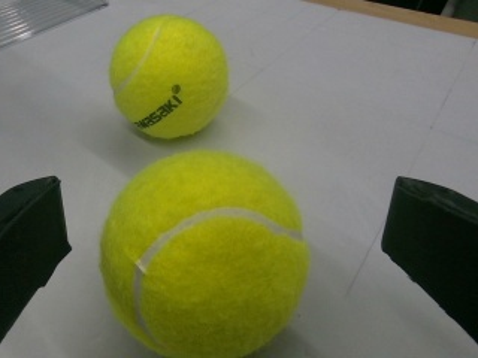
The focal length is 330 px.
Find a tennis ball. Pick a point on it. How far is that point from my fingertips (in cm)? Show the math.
Where the fingertips would meet: pixel (222, 197), depth: about 11.2 cm
Tennis ball: pixel (169, 66), depth: about 15.3 cm
Forward = object depth - fingertip depth = 15.3 - 11.2 = 4.1 cm
Right of the fingertips: about -2.2 cm
Down from the fingertips: about -6.0 cm
Straight-line distance = sqrt(forward^2 + right^2 + down^2) = sqrt(4.1^2 + (-2.2)^2 + (-6.0)^2) = 7.6 cm
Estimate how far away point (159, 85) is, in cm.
15.5
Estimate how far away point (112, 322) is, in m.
0.126
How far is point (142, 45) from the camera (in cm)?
15.6
